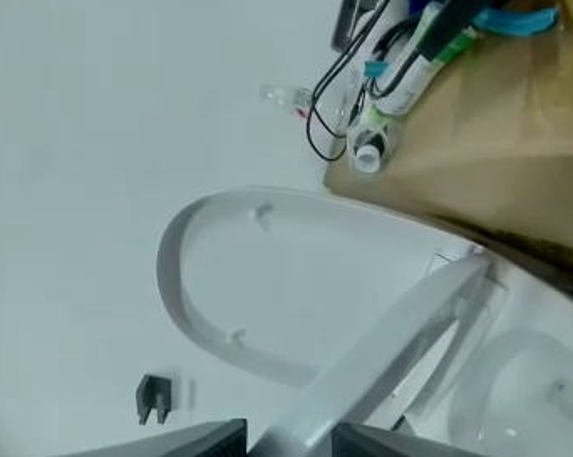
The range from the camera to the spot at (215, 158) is 65 centimetres.
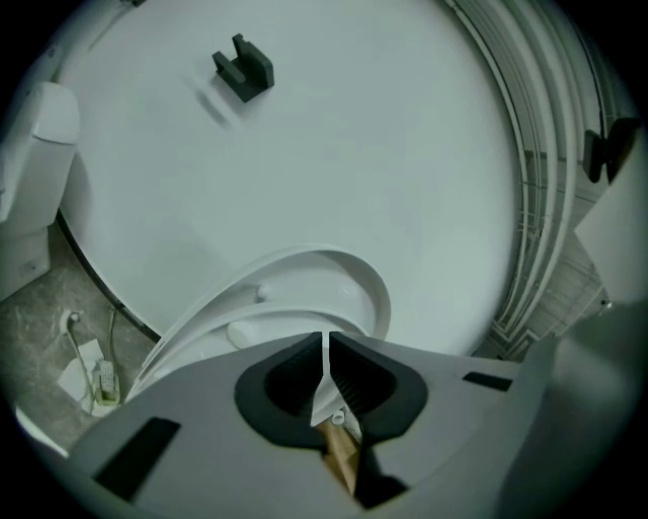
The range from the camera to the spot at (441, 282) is 53 centimetres.
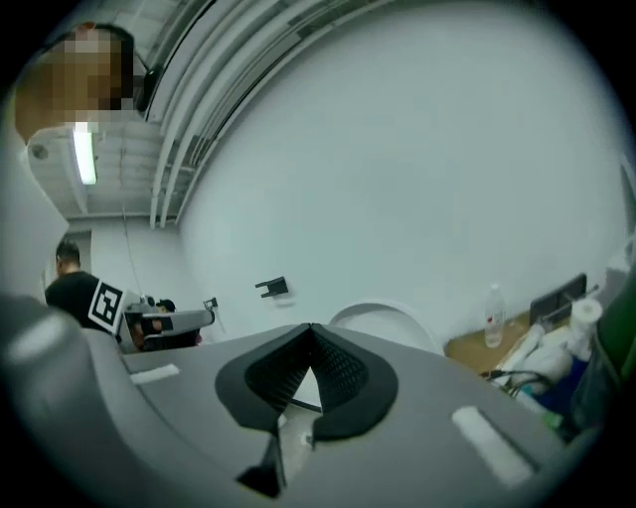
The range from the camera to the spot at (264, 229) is 89 centimetres.
